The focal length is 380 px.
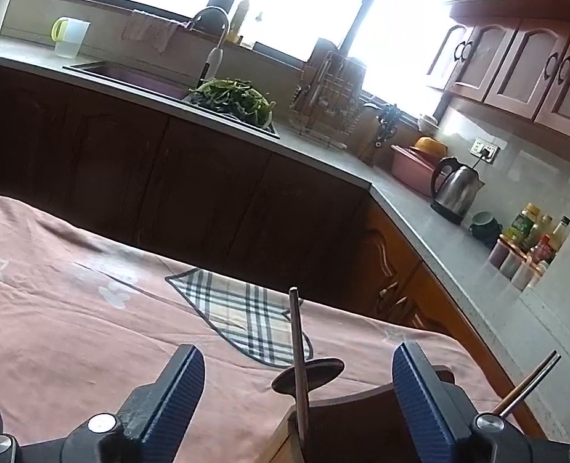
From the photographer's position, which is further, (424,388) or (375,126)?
(375,126)

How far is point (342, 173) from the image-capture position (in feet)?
4.19

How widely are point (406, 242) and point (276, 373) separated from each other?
0.71 metres

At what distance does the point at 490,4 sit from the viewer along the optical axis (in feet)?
3.82

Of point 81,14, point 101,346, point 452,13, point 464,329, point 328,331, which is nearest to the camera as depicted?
point 101,346

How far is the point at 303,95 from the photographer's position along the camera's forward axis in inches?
58.98

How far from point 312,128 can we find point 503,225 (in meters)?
0.89

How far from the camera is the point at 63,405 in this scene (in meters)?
0.24

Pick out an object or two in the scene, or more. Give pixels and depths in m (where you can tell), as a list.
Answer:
- metal utensil handle [298,354]
- pink cloth-covered table [24,317]: 0.297 m

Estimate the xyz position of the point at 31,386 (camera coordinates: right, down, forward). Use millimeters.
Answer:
(-209, 123, 242)

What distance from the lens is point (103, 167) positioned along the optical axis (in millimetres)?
1161

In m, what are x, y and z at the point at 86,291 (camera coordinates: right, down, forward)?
(-0.216, 0.063, 0.370)

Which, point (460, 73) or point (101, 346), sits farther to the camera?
point (460, 73)

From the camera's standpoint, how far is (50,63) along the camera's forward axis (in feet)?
3.44

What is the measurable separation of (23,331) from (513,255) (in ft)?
3.95

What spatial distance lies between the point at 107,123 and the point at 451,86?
53.44 inches

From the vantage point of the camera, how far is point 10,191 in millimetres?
1128

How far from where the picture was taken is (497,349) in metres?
0.59
